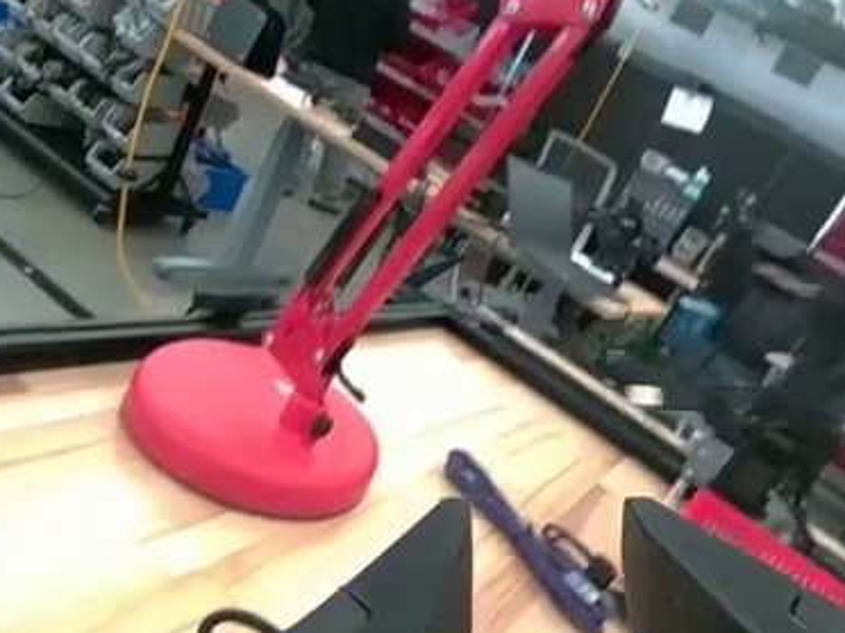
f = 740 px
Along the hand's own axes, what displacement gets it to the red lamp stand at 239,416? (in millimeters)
It's 145 mm to the left, 85 mm down and 278 mm forward in the gripper's frame.
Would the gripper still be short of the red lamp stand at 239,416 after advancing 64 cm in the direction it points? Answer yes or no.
no
